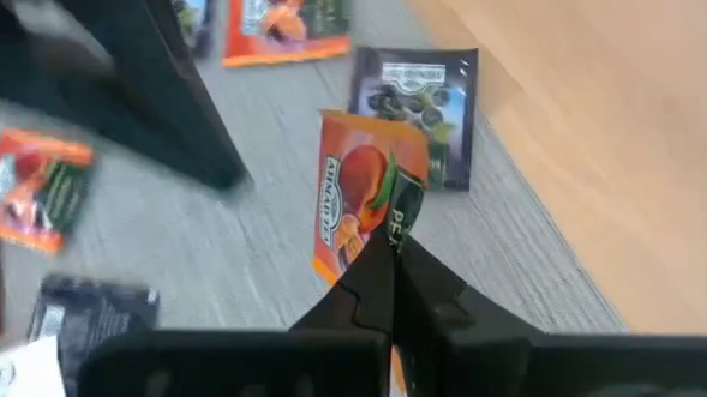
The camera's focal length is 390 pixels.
Distance of the black sachet @ [414, 83] from camera < 20 inches? Reply YES or NO. Answer: YES.
Estimate how far from the lens the surface at [293, 77] is. Answer: Approx. 8.6 inches.
What is the distance between the camera and the surface at [295, 71]? Answer: Approx. 8.6 inches.
What's the distance to the surface at [511, 90] from the camera position? Answer: Approx. 7.6 inches.
From the camera, how far is the surface at [382, 259]? Answer: Approx. 3.5 inches.
